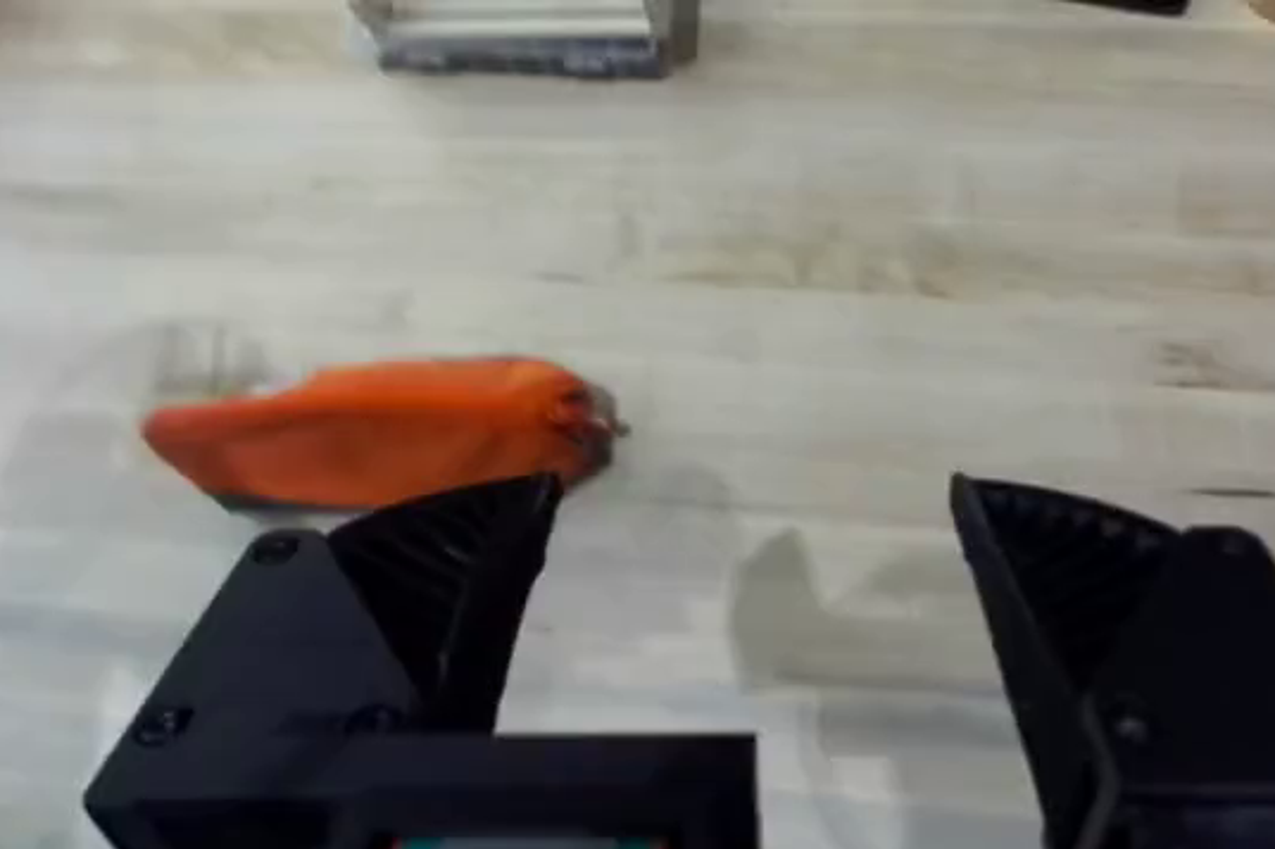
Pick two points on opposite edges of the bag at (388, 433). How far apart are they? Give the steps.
Actual size ≈ 24.0 cm
Endpoints: (167, 463), (612, 403)
Apparent size = √((612 − 167)² + (463 − 403)²) = 449 px
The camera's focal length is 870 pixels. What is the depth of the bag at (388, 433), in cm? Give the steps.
Depth = focal length × actual size / apparent size = 870 × 24.0 / 449 = 46.5 cm
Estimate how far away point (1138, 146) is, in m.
0.52
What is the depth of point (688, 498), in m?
0.50
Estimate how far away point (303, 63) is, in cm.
58.9
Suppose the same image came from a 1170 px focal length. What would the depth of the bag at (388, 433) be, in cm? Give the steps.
Depth = focal length × actual size / apparent size = 1170 × 24.0 / 449 = 62.5 cm
